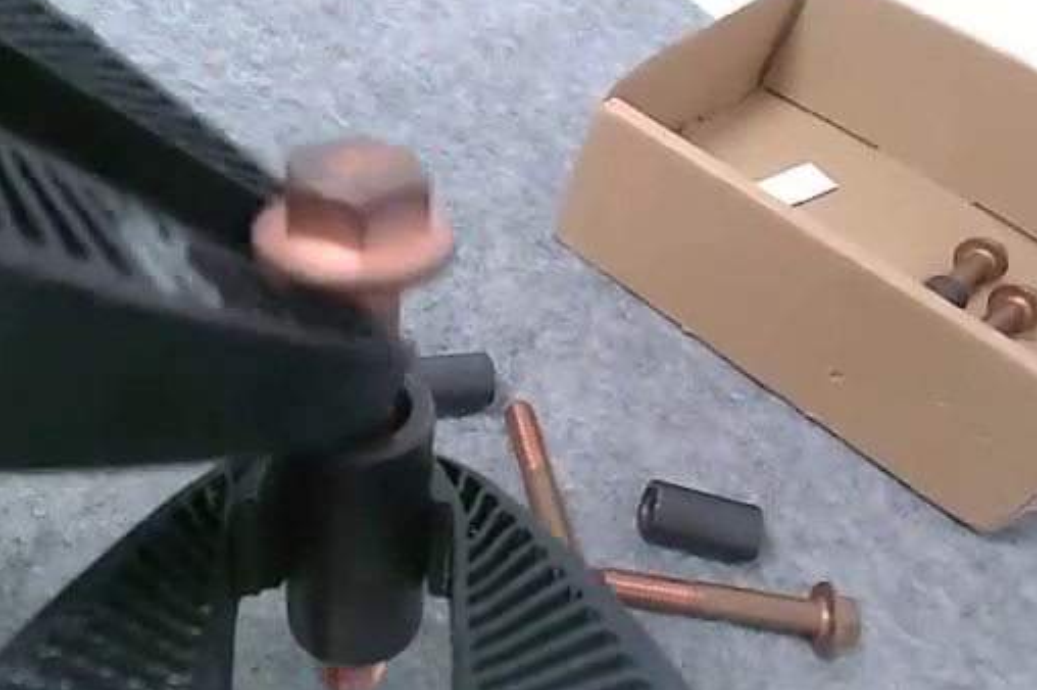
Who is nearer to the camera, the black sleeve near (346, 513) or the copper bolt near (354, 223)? The copper bolt
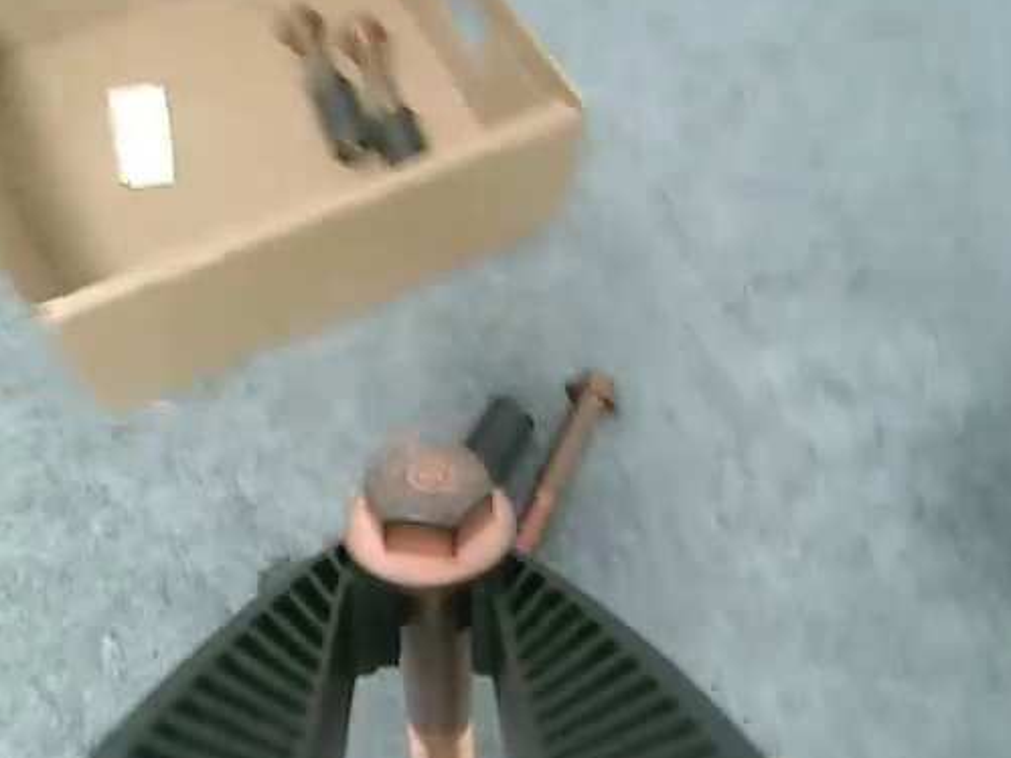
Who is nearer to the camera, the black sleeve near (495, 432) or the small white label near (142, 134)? The black sleeve
